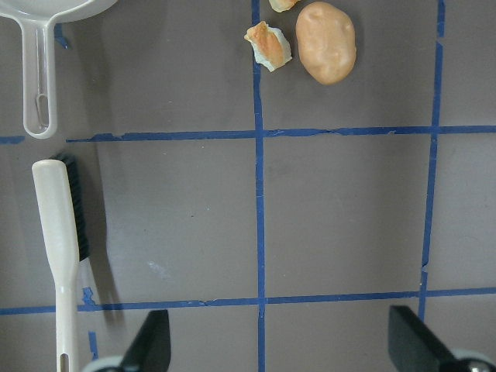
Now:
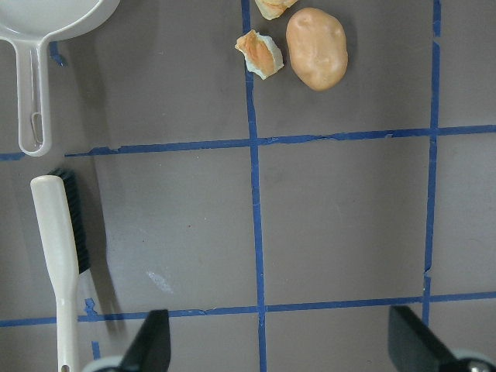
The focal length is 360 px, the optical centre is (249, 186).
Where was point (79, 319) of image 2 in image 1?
[78, 309]
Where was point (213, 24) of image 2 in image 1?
[223, 14]
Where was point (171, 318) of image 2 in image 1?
[171, 310]
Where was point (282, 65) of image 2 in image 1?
[290, 58]
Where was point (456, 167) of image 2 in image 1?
[455, 164]
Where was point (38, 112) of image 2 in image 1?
[43, 94]
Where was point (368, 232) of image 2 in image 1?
[368, 226]
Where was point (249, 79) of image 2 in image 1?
[256, 70]
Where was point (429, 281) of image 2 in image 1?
[426, 276]
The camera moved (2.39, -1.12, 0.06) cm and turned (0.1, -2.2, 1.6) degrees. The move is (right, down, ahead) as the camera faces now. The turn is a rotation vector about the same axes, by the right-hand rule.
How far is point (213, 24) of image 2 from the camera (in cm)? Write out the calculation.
Same point in image 1: (223, 14)
Lens distortion: small
Corrected for the turn = (223, 14) rotated by (-0.1, 2.2, -1.6) degrees = (232, 16)
Parallax in x = 232 - 213 = 19 px
Pixels from centre = 232 - 249 = -17 px
Depth = (focal length * move right - pixels from centre * move ahead) / parallax = (360 * 2.39 - (-17) * 0.06) / 19 = (860.4 - (-1.02)) / 19 = 861.42 / 19 = 45.3 cm
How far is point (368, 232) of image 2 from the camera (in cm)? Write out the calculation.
Same point in image 1: (368, 226)
Lens distortion: small
Corrected for the turn = (368, 226) rotated by (-0.1, 2.2, -1.6) degrees = (385, 224)
Parallax in x = 385 - 368 = 17 px
Pixels from centre = 385 - 249 = 136 px
Depth = (focal length * move right - pixels from centre * move ahead) / parallax = (360 * 2.39 - 136 * 0.06) / 17 = (860.4 - 8.16) / 17 = 852.24 / 17 = 50.1 cm
